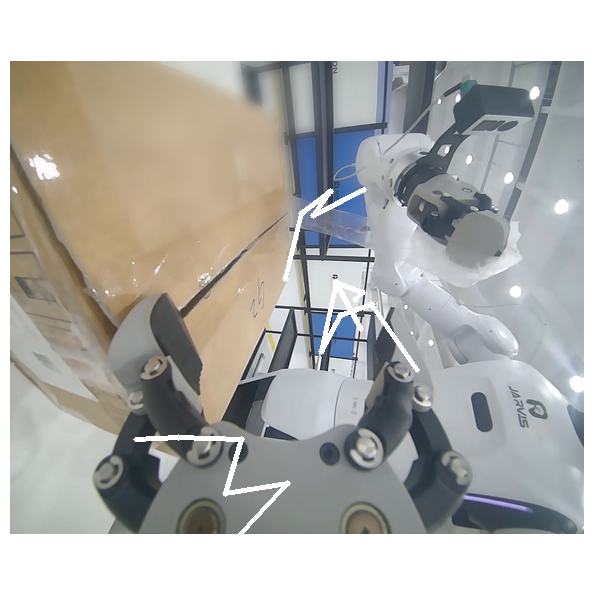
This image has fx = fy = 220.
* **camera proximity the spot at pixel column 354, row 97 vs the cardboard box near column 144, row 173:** cardboard box near column 144, row 173
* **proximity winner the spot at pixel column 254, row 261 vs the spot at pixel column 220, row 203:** spot at pixel column 220, row 203
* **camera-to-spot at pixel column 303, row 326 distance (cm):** 366
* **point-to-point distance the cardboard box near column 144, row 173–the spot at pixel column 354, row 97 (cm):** 305
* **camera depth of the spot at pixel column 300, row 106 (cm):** 228
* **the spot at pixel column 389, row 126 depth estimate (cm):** 230
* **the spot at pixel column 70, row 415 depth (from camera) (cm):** 21
